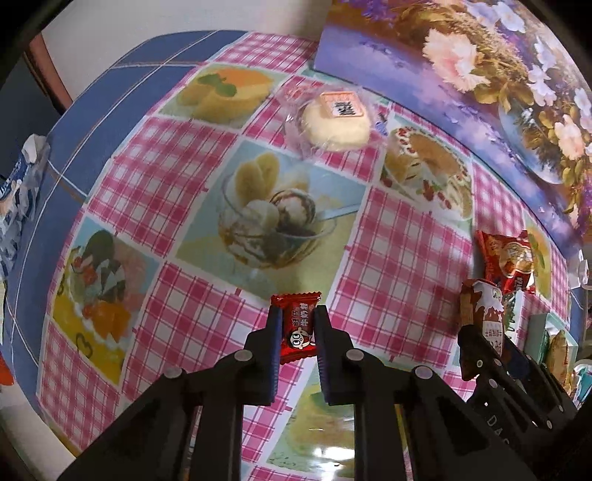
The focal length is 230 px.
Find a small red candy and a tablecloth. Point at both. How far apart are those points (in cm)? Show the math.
Small red candy: at (297, 325), depth ~ 11.0 cm
Tablecloth: at (392, 259), depth ~ 16.6 cm
Gap across the image ~ 8.1 cm
Depth gap = 16.6 - 11.0 = 5.6 cm
Total distance = sqrt(gap across the image**2 + depth gap**2) = sqrt(8.1**2 + 5.6**2) = 9.8 cm
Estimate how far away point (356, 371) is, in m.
0.068
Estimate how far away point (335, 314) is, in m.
0.153
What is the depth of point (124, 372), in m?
0.126
